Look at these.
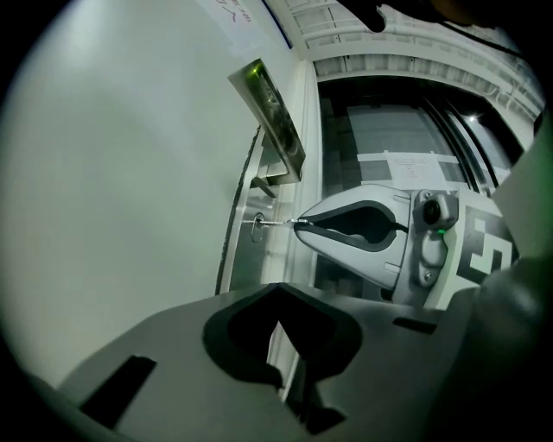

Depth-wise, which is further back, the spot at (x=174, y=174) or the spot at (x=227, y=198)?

spot at (x=227, y=198)

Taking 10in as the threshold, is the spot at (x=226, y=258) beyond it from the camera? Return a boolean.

False

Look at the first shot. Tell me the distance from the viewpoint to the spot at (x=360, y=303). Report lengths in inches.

2.3

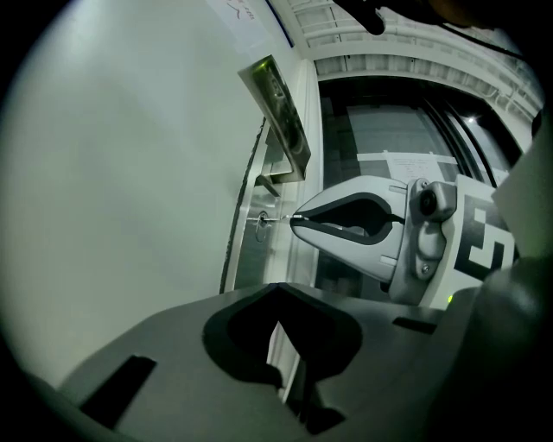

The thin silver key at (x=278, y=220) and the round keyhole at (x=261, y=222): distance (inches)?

1.6

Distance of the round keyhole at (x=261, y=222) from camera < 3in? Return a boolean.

False

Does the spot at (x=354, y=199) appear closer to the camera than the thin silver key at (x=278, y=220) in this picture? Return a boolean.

True

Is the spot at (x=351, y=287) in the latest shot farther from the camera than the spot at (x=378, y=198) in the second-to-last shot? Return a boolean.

True

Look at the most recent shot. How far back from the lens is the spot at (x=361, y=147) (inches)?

23.6

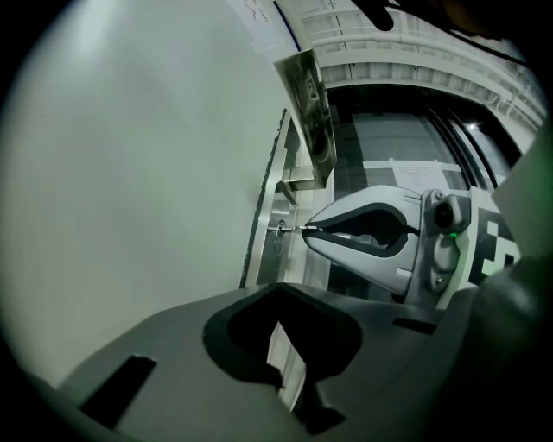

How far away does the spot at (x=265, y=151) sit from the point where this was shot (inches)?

5.4

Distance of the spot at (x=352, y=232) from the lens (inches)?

4.9

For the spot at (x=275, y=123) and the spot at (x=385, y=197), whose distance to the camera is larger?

spot at (x=275, y=123)

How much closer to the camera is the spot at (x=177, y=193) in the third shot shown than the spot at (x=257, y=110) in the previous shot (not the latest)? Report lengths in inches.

3.6

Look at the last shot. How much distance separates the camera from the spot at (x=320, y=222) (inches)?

4.9

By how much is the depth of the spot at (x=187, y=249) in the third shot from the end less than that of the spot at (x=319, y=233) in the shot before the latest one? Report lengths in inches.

0.8

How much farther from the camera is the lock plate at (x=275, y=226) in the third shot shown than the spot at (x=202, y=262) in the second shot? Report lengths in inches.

1.4

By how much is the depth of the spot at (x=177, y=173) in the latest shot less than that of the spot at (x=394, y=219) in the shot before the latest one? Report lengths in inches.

1.1

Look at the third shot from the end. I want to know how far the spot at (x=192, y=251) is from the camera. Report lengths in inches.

3.7

